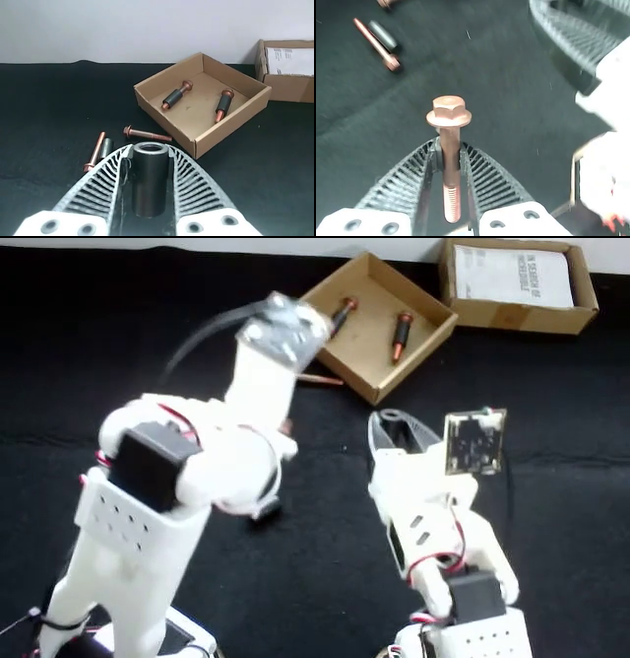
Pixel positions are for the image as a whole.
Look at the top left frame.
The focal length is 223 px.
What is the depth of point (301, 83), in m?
0.327
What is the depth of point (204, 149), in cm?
29.8
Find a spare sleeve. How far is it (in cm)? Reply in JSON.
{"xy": [105, 148], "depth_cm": 31.4}
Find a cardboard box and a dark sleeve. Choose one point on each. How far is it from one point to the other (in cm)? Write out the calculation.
Cardboard box: at (235, 121), depth ~ 30.9 cm
Dark sleeve: at (149, 182), depth ~ 11.8 cm
Offset in the image plane ~ 11.6 cm
Depth offset = 30.9 - 11.8 = 19.1 cm
Distance = sqrt(offset in the image plane**2 + depth offset**2) = sqrt(11.6**2 + 19.1**2) = 22.3 cm
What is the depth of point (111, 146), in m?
0.324
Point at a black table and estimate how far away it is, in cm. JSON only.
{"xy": [44, 108], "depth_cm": 42.7}
